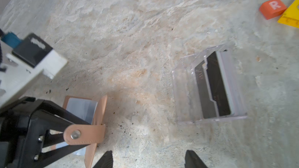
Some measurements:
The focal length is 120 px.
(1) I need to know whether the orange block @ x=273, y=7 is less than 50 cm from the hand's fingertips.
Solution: Yes.
